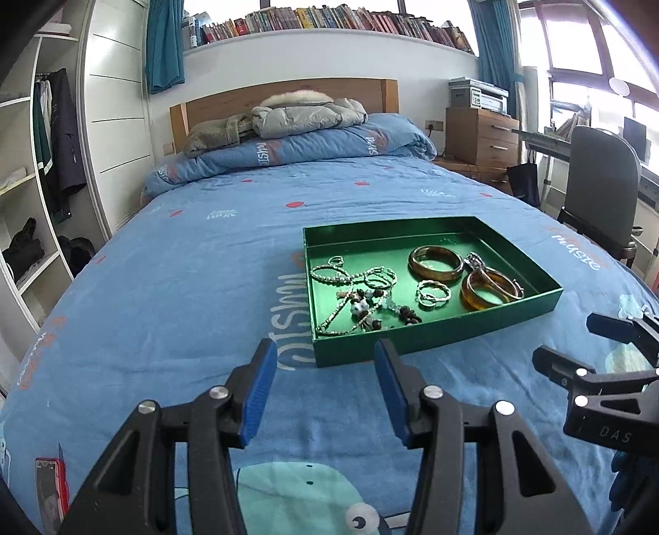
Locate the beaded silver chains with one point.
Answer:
[354, 294]

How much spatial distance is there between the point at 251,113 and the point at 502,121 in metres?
1.683

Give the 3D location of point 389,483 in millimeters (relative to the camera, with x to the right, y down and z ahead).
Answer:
(42, 137, 123)

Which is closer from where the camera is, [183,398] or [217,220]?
[183,398]

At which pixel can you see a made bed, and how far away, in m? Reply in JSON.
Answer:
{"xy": [231, 255], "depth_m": 0.381}

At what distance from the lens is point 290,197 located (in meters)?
0.619

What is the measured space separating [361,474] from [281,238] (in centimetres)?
35.8

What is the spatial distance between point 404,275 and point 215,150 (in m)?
1.152

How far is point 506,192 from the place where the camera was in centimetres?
153.1

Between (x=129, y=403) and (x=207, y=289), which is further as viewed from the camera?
(x=207, y=289)

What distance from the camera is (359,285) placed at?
0.293 m

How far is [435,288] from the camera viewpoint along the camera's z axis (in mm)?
278

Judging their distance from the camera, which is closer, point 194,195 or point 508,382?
point 508,382

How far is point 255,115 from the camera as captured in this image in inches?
40.82

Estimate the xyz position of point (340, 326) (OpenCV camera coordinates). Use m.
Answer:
(0.014, 0.048, 0.240)

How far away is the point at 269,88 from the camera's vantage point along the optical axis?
126.2 cm

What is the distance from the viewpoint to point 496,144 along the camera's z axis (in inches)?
52.54

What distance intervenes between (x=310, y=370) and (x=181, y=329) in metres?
0.159

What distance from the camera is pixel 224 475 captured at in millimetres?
44
